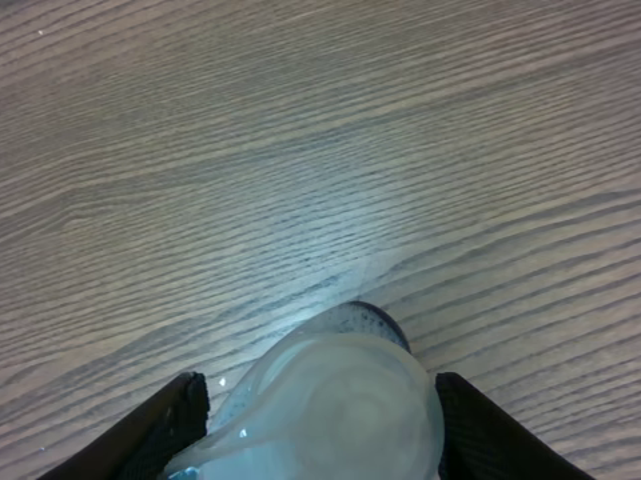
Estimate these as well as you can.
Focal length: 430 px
[request] Seen from the camera, which is farther off, point (44, 427) or point (493, 419)? Return JSON.
[reply] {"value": "point (44, 427)"}
[request] Range to point (88, 82) in metres? Return JSON.
[reply] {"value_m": 0.290}
[request] How far away from the viewer does point (618, 247) sit in metres? Return JSON.
[reply] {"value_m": 0.246}
[request] How far off is point (311, 264) from whoever took this picture in metres? Return JSON.
[reply] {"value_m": 0.257}
[request] What depth would a depth sensor at the camera report for point (313, 275) in metres? Return JSON.
[reply] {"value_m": 0.256}
